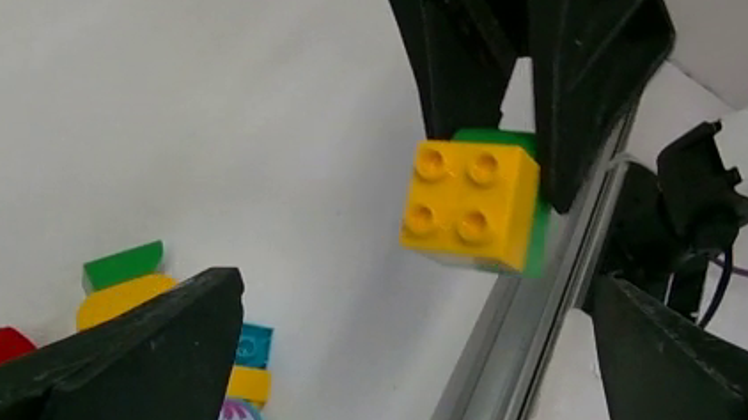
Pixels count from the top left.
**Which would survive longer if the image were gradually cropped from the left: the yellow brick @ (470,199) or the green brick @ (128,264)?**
the yellow brick

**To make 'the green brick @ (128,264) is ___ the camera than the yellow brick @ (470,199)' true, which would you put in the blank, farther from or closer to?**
farther from

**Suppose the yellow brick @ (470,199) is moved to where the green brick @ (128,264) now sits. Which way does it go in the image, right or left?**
left

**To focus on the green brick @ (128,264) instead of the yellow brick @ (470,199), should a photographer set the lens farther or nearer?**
farther

